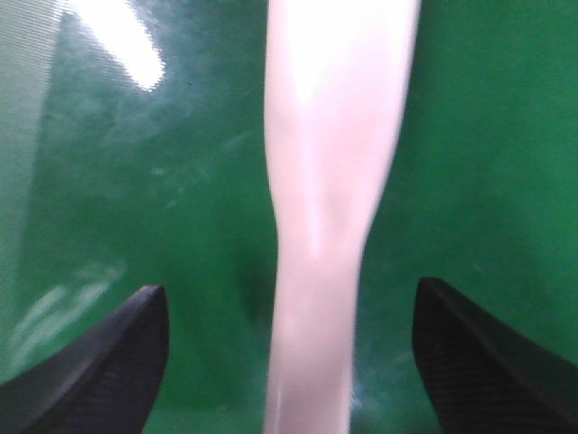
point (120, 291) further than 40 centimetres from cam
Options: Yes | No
No

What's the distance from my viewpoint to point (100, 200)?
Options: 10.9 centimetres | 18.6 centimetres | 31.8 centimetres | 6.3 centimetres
18.6 centimetres

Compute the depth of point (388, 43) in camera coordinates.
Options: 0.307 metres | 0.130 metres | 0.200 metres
0.130 metres

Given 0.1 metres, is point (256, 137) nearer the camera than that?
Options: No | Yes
No

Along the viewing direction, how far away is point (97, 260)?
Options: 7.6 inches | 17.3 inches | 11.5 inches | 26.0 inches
7.6 inches

